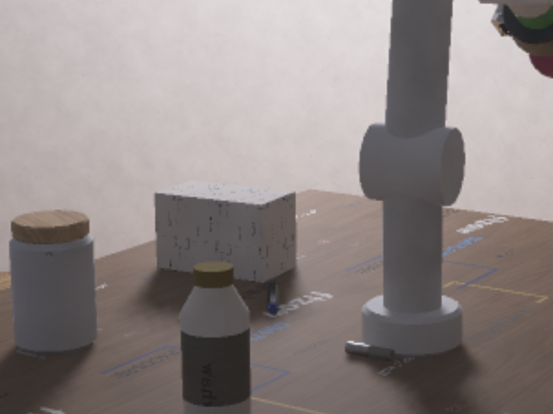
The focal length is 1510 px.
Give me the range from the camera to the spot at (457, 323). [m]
around 1.29 meters

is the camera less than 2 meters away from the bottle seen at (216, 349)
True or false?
true

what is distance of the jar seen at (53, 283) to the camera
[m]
around 1.29 meters

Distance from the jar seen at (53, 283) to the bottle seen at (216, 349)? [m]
around 0.22 meters

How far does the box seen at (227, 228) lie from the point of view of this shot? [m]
around 1.53 meters

